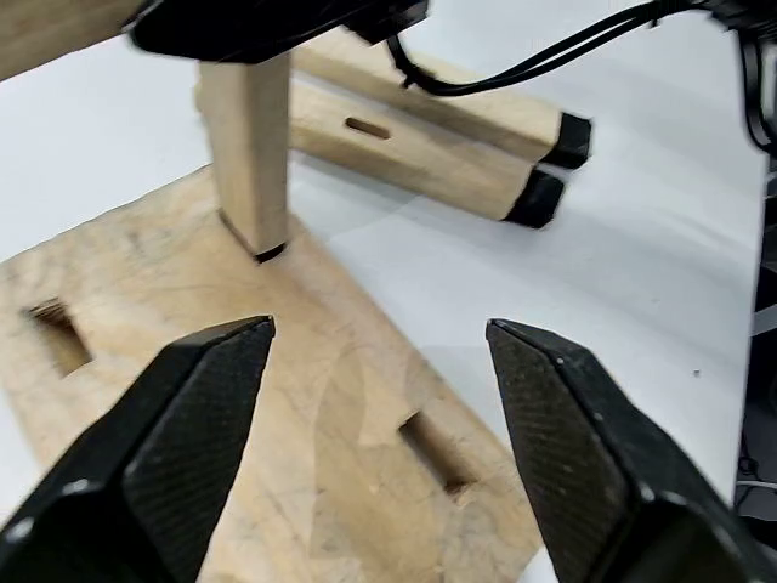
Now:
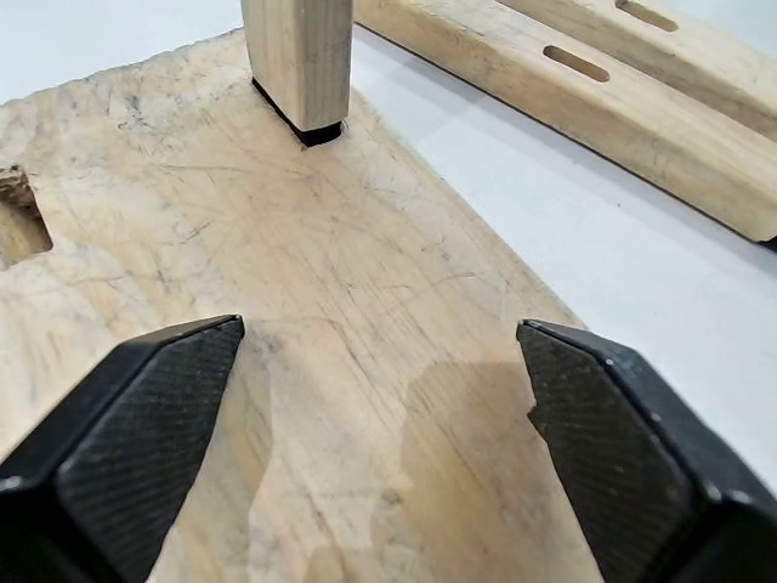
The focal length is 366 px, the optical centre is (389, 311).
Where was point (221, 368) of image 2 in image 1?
on the gripper
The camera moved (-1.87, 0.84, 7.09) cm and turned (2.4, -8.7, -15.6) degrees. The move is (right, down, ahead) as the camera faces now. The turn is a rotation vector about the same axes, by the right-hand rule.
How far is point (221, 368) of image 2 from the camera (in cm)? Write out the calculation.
Match in image 1: it moves with the camera, so can't triangulate
Estimated depth ≈ 8.5 cm
